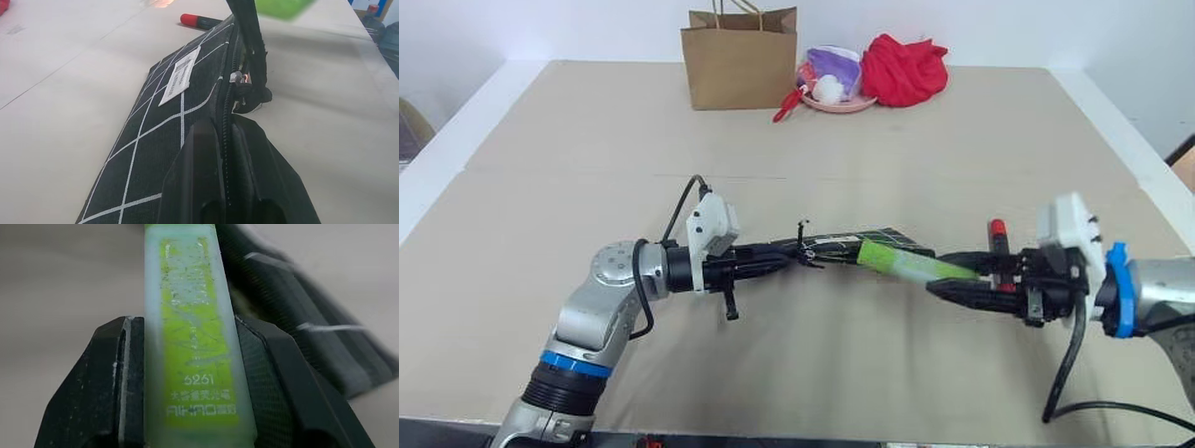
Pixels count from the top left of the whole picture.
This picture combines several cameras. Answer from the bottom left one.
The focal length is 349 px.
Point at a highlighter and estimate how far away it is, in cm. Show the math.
Pixel: (188, 336)
Opposite edges: (146, 323), (234, 319)
Apparent size = √((234 - 146)² + (323 - 319)²) = 88 px
True size ≈ 2.2 cm
Depth = focal length · true size / apparent size = 349 · 2.2 / 88 = 8.7 cm
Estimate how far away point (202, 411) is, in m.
0.07
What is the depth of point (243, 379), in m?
0.08
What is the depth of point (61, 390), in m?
0.07
